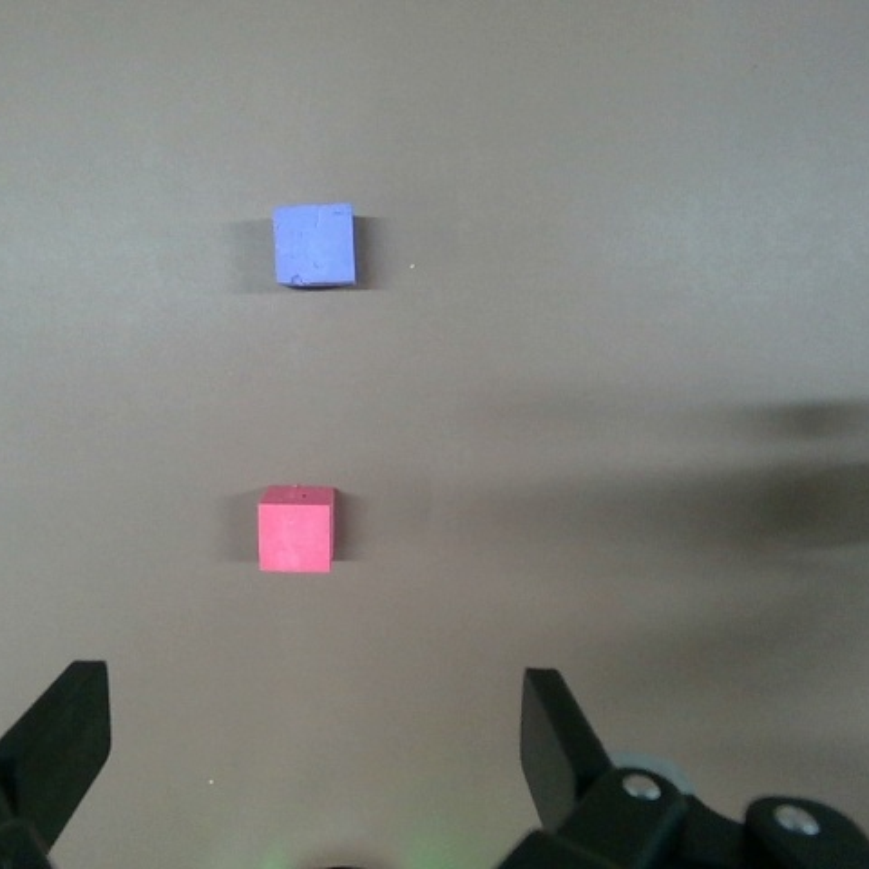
* **fingertips → the red cube at (x=297, y=527):** 42.3 cm
* **fingertips → the purple cube at (x=315, y=243):** 43.7 cm
